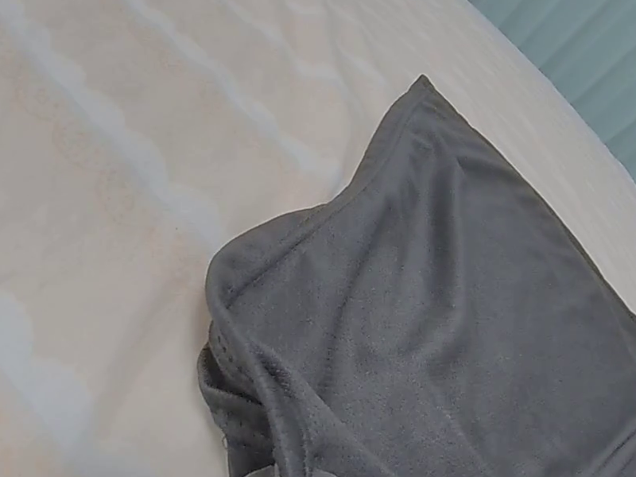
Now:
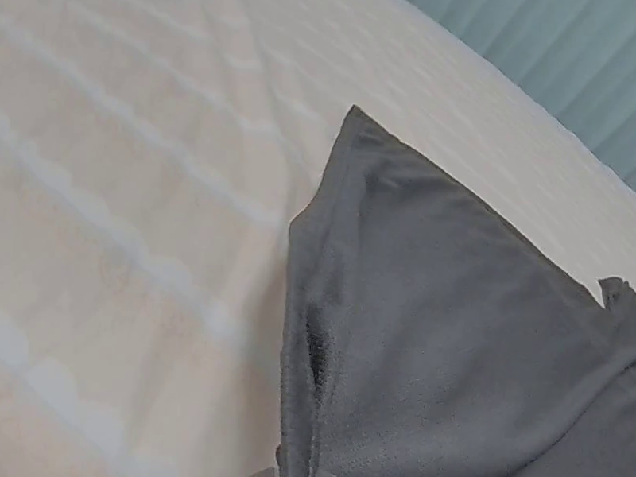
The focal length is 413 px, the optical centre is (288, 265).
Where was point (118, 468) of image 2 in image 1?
[73, 462]
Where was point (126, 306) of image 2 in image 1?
[124, 237]
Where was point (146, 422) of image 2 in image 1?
[124, 401]
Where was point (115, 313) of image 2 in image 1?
[107, 243]
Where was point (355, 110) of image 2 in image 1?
[423, 80]
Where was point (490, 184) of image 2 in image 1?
[550, 191]
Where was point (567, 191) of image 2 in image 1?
[617, 217]
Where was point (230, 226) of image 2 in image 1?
[274, 168]
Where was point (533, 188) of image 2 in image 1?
[588, 206]
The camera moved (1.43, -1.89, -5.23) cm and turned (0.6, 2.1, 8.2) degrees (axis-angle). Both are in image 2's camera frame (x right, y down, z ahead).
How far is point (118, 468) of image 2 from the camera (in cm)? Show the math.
Match in image 1: (73, 462)
Lens distortion: too large to triangulate
Depth by eye: about 14.4 cm
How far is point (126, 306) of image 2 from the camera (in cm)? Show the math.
Match in image 1: (124, 237)
Lens distortion: too large to triangulate
Depth by eye: about 18.3 cm
